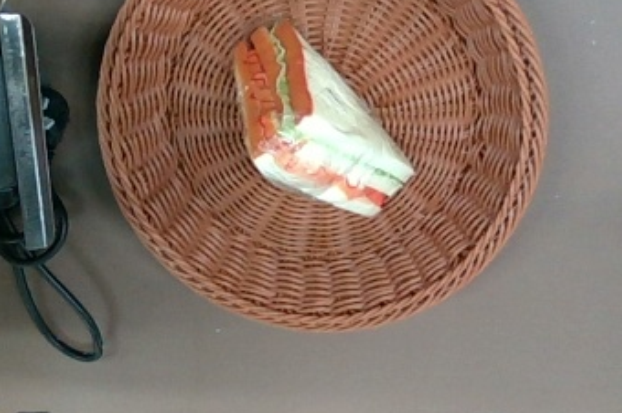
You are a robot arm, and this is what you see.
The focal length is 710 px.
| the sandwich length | 14.5 centimetres |
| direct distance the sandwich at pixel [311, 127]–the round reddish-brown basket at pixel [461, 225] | 16.9 centimetres |
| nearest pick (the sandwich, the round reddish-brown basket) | The sandwich |
